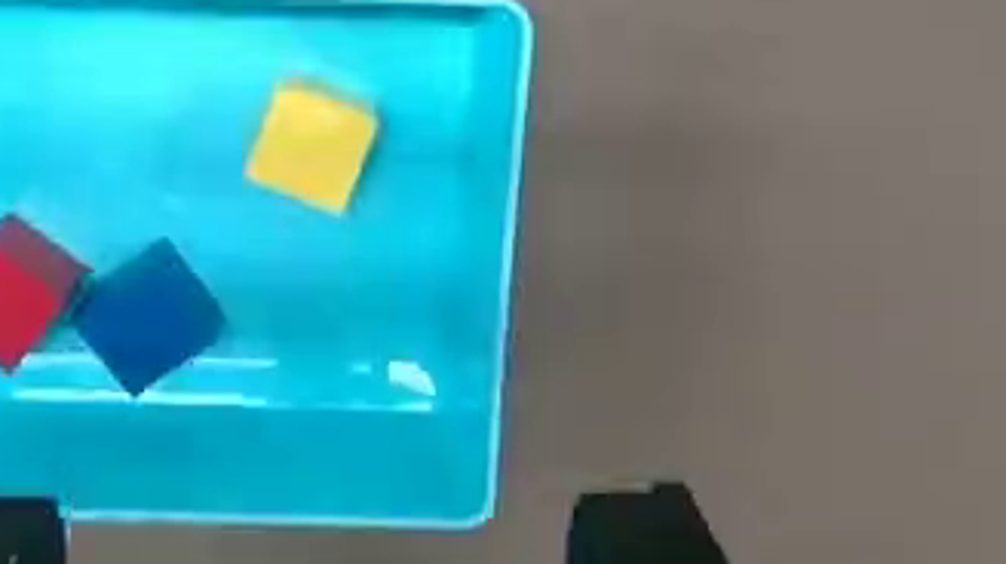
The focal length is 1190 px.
the red block seen at (4,301) / the blue block seen at (148,317) distance - 6.7 cm
estimated width of the blue block seen at (148,317) - 6.1 cm
the blue block seen at (148,317) distance from viewpoint - 56.8 cm
